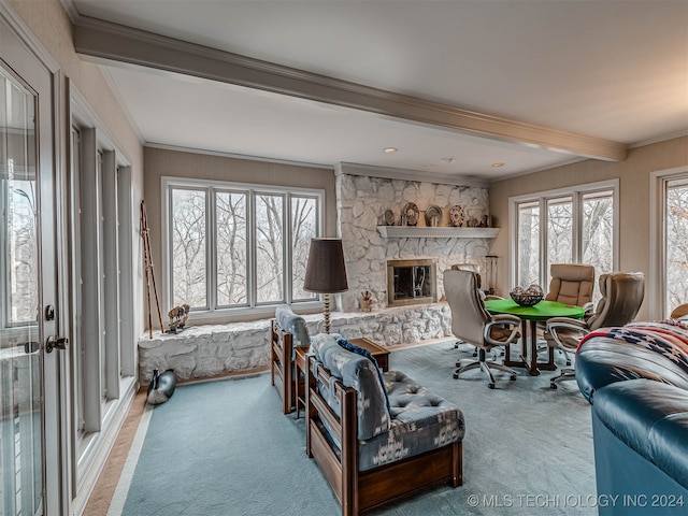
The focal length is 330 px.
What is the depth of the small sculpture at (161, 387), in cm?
309.8
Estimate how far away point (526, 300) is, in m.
3.744
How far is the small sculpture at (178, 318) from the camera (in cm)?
364.5
